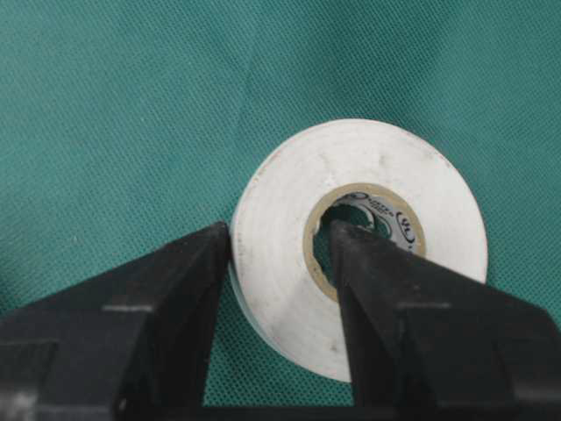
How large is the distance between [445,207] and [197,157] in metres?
0.07

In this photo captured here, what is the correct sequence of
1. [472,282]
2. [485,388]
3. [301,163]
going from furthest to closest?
[301,163], [472,282], [485,388]

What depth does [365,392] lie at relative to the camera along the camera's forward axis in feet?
0.40

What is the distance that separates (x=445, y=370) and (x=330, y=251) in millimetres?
88

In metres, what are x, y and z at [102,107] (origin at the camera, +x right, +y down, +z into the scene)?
(-0.052, -0.033, 0.168)

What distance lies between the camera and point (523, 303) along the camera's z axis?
0.09 metres

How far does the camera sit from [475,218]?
16.7cm

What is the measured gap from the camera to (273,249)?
0.15 metres

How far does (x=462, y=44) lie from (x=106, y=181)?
128 millimetres

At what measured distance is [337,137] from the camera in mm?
160

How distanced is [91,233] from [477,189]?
0.406ft

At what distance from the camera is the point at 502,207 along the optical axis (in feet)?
0.63

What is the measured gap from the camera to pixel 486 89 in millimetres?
196

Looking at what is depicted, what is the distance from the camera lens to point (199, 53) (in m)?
0.18

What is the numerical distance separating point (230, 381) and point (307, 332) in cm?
2.9

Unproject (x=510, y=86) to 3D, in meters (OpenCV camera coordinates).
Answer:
(0.081, -0.046, 0.198)

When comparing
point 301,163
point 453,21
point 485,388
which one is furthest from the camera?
point 453,21

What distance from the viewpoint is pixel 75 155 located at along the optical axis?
16.5 centimetres

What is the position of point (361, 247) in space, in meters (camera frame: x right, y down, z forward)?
(0.018, 0.006, 0.124)

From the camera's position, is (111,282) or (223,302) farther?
(223,302)

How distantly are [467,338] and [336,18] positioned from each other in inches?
5.34

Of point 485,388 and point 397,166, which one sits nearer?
point 485,388

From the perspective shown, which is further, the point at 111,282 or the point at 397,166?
the point at 397,166
